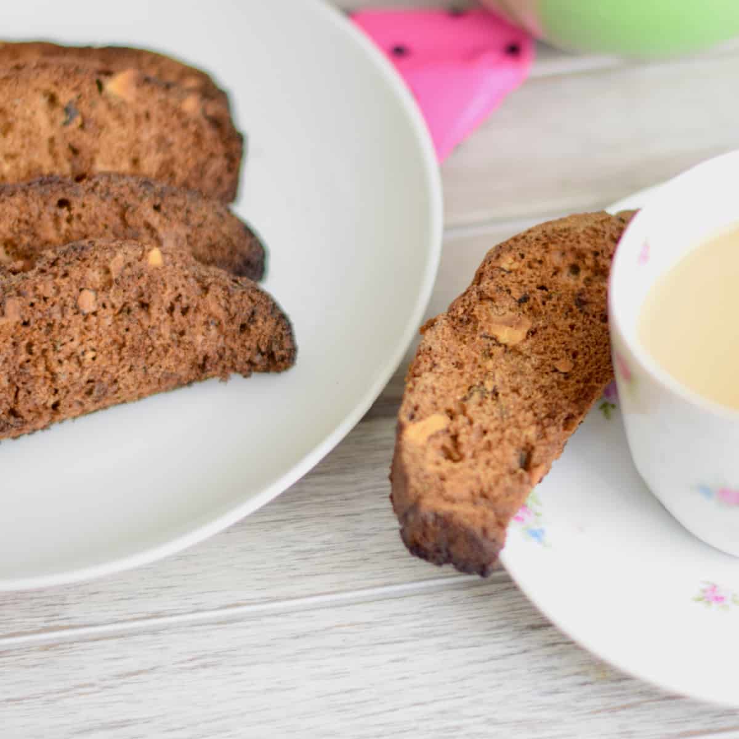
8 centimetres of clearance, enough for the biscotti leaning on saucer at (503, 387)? yes
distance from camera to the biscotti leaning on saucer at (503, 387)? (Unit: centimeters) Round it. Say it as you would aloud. thirty-five centimetres
